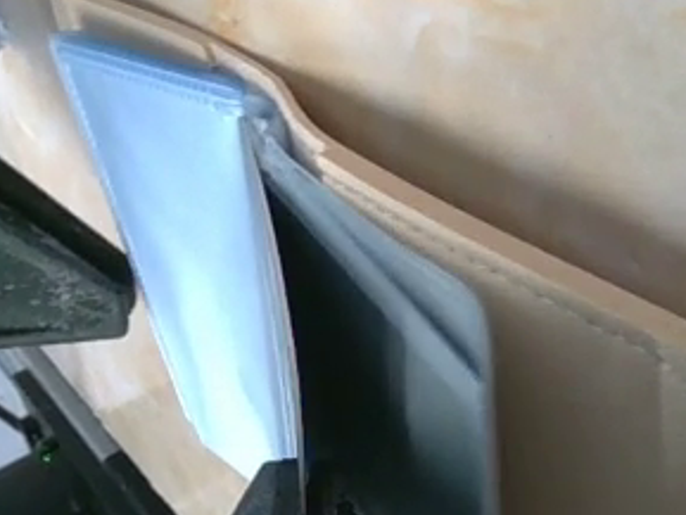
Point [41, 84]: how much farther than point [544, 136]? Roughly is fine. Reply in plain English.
It's 17 cm farther away.
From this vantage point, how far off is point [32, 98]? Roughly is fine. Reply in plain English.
28 cm or so.
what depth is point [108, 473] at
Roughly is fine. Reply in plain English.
Close to 48 cm.
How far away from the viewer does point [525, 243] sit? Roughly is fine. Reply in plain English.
11 cm from the camera.
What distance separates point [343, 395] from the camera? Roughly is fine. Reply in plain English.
Roughly 15 cm.
